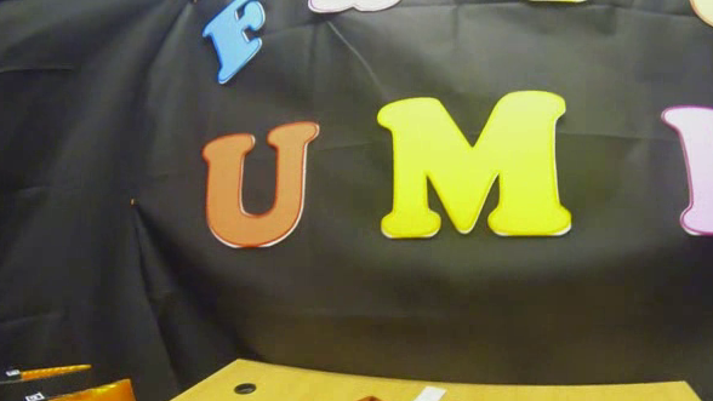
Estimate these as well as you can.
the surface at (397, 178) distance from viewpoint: 0.769 m
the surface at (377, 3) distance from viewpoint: 0.842 m
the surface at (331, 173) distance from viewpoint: 0.819 m
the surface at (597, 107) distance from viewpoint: 0.648 m
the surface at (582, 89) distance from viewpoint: 0.665 m
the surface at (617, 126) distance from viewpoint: 0.626 m
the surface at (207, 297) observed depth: 0.936 m
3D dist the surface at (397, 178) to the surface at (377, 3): 0.516 m
